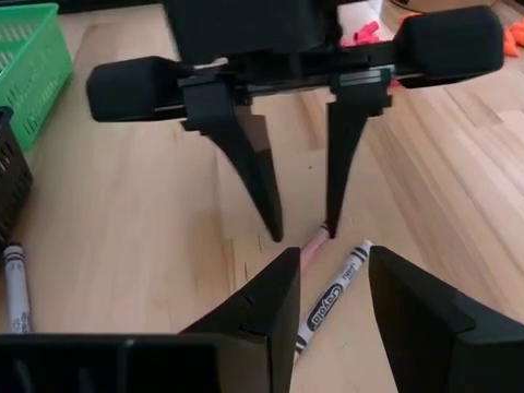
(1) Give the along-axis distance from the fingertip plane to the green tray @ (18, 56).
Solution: 7.4 in in the pointing direction.
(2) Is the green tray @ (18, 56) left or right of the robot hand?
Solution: Left, I think.
